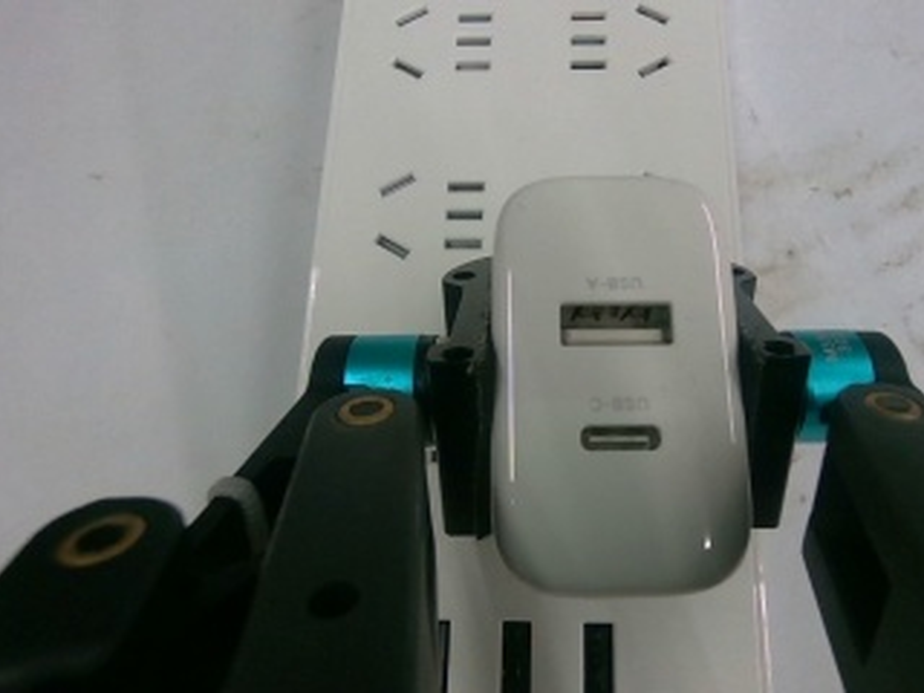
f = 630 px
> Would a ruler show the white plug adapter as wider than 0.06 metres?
No
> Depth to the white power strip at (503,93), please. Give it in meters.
Around 0.134 metres
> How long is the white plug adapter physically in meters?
Around 0.059 metres
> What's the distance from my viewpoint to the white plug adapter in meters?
Around 0.083 metres
